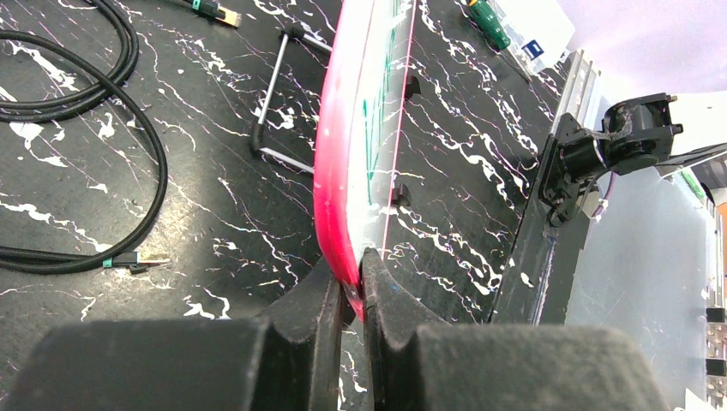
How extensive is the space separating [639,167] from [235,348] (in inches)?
24.00

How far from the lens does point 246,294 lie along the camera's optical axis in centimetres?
30.5

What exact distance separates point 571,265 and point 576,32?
468 mm

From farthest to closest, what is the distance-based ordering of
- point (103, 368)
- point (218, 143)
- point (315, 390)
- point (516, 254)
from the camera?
point (516, 254)
point (218, 143)
point (315, 390)
point (103, 368)

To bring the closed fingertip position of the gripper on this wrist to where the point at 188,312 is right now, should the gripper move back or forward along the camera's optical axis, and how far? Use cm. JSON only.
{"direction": "forward", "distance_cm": 13.1}

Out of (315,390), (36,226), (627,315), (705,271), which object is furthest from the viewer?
(705,271)

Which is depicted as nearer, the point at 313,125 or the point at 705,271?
the point at 313,125

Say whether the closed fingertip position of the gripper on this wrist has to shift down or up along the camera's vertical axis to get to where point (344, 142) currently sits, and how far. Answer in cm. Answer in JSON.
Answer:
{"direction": "up", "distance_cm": 3.3}

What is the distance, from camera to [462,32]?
547 millimetres

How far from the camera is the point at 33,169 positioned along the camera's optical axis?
0.254 m

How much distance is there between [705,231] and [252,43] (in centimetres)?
102.9

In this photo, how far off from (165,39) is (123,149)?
0.357 feet

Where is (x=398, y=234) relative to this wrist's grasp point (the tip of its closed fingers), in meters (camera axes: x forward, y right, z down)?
(0.247, 0.047, 0.009)

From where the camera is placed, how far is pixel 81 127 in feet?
0.899

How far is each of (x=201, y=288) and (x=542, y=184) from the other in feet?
1.568

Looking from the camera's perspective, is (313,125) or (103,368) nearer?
(103,368)

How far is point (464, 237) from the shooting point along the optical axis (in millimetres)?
444

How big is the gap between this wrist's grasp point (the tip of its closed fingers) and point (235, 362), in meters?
0.119

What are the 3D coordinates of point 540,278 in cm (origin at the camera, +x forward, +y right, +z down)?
(49.6, 24.8, 9.4)

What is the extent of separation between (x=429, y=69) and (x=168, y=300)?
407 mm

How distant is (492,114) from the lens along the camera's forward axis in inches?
20.99

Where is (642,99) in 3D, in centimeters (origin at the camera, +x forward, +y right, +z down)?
(47.8, 37.4, -14.4)

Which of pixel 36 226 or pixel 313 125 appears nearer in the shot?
pixel 36 226

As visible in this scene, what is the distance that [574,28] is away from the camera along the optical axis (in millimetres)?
700

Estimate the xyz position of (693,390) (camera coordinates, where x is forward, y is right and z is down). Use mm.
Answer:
(630, 580, 312)

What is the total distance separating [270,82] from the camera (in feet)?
1.186

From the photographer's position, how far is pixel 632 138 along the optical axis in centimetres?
47.0
